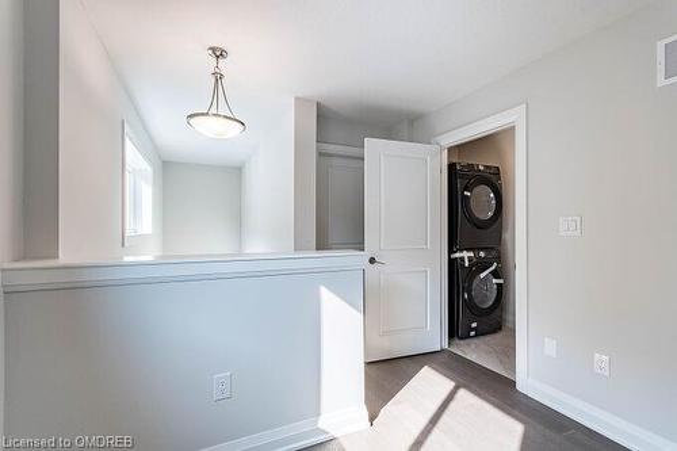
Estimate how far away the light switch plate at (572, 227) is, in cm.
199.6
